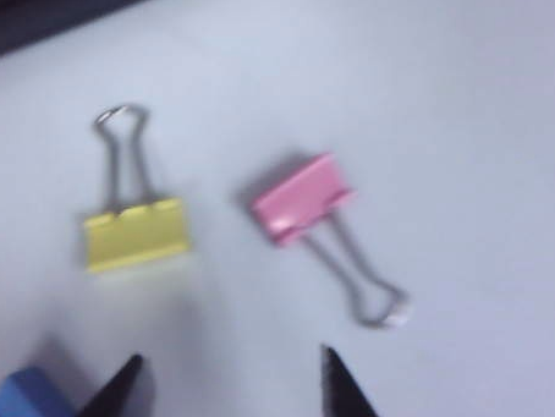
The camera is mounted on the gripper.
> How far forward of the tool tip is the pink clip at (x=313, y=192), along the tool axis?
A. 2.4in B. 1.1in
A
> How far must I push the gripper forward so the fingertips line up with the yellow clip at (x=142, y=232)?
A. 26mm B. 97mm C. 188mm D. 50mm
D
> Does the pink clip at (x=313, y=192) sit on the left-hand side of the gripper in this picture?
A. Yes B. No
B
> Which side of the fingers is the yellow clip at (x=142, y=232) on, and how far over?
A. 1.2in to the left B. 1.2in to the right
A
